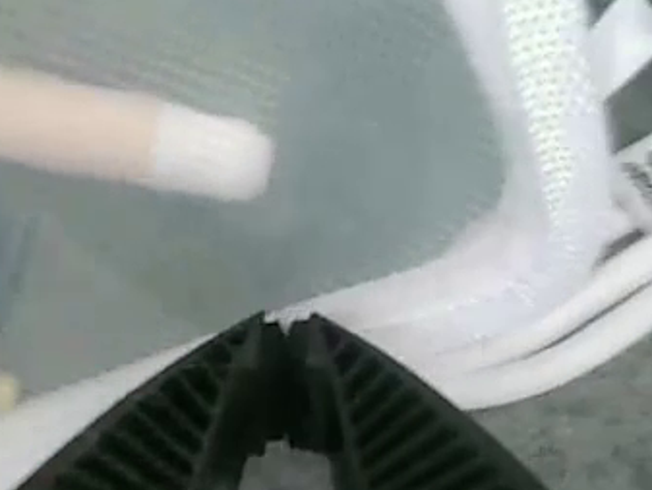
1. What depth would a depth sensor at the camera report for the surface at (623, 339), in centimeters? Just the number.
13.1
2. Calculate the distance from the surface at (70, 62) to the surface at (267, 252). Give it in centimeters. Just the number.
3.9
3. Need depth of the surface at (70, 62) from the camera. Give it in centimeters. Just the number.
11.2
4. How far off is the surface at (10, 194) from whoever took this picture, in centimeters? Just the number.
12.2
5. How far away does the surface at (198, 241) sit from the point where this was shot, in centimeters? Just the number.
12.8
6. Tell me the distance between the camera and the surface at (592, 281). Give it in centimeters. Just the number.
13.0
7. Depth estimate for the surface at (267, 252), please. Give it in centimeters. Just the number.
13.1
